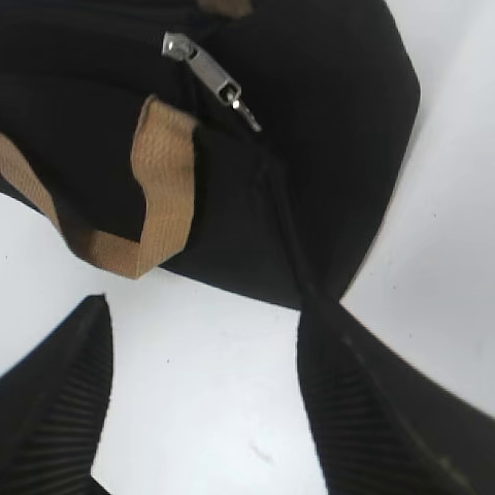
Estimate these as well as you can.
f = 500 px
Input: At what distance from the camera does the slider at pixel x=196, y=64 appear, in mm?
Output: Around 189 millimetres
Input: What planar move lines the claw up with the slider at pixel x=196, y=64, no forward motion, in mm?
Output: Left by 1 millimetre, then up by 51 millimetres
